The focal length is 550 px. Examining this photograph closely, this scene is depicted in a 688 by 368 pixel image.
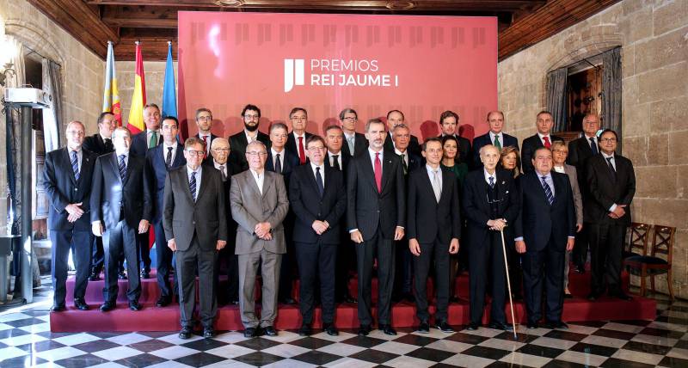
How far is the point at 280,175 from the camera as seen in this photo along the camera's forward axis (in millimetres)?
4551

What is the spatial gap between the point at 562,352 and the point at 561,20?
575 centimetres

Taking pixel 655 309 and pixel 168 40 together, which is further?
pixel 168 40

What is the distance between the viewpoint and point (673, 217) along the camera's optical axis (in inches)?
250

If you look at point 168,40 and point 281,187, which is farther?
point 168,40

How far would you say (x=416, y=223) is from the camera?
4.61 metres

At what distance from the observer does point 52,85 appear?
789 centimetres

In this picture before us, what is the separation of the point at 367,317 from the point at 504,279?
1244 mm

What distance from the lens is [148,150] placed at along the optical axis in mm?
4949

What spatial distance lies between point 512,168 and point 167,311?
3307 millimetres

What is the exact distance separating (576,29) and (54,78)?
7.67m

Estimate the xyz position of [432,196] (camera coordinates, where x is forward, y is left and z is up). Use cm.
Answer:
(456, -74, -10)

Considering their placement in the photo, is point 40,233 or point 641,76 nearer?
point 641,76

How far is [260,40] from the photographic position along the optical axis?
6160 millimetres

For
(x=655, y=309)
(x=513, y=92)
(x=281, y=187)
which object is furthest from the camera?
(x=513, y=92)

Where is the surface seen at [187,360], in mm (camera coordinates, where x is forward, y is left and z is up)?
(3883, 1112, -1259)

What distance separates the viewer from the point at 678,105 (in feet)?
20.4

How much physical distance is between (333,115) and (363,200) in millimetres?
1976

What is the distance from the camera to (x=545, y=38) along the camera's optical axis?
880 centimetres

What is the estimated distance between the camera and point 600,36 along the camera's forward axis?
24.5ft

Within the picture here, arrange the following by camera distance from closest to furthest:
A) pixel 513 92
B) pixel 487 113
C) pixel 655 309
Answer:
pixel 655 309, pixel 487 113, pixel 513 92

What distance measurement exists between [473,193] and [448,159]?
1.33 ft

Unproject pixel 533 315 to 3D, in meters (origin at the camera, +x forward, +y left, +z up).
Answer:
(4.81, -1.67, -1.16)
